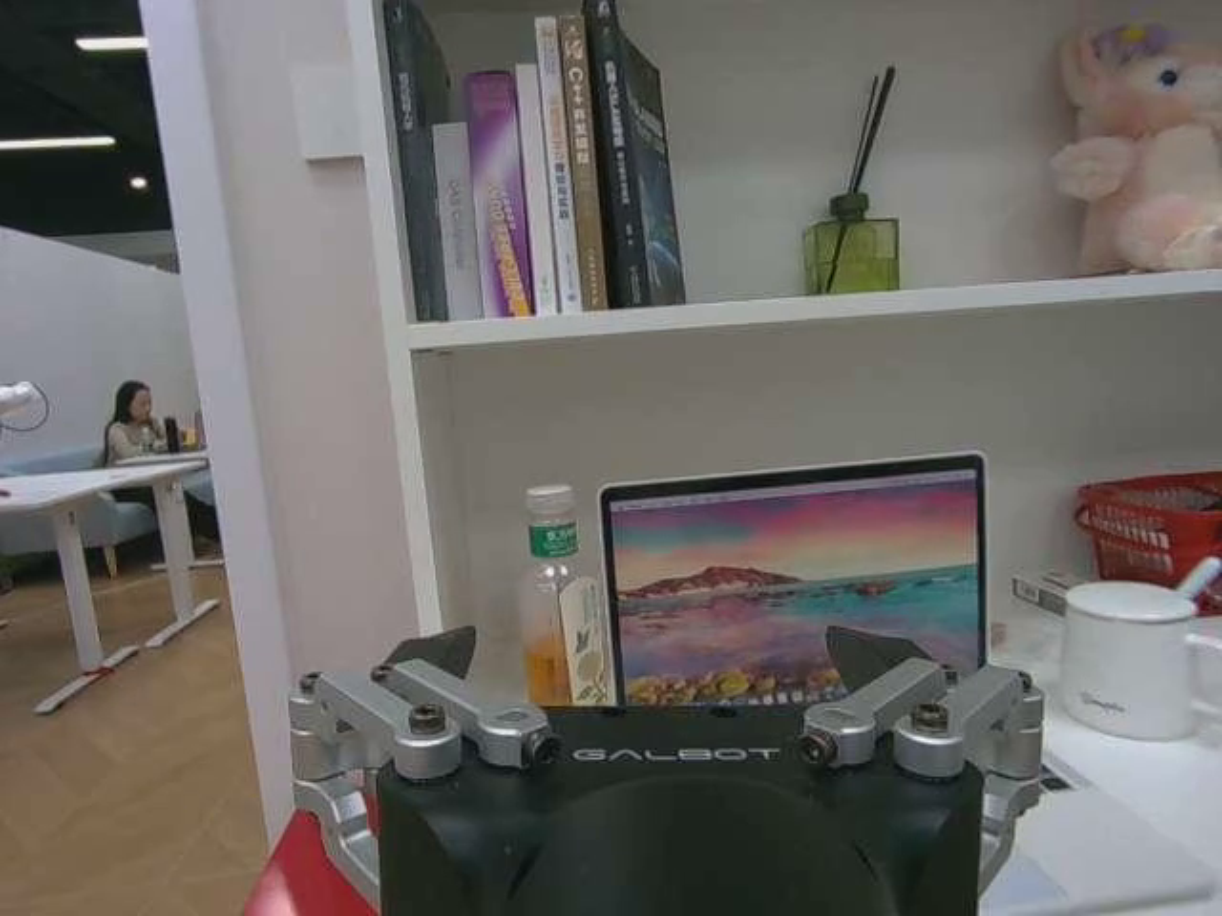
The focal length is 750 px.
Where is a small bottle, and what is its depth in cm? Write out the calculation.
Pixel: (850, 249)
Opposite edges: (804, 243), (898, 243)
Size in the image = 898 - 804 = 94 px
Real size ≈ 10.0 cm
Distance = focal length · real size / size in the image = 750 · 10.0 / 94 = 79.8 cm
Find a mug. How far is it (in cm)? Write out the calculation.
Pixel: (1131, 640)
Opposite edges: (1140, 584), (1140, 737)
Size in the image = 737 - 584 = 153 px
Real size ≈ 11.4 cm
Distance = focal length · real size / size in the image = 750 · 11.4 / 153 = 55.9 cm
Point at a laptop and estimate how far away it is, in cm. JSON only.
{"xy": [732, 571], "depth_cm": 56.6}
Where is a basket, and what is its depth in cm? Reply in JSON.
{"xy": [1152, 525], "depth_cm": 76.7}
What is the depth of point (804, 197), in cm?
82.0
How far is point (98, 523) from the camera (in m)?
4.499
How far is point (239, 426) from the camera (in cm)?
79.7
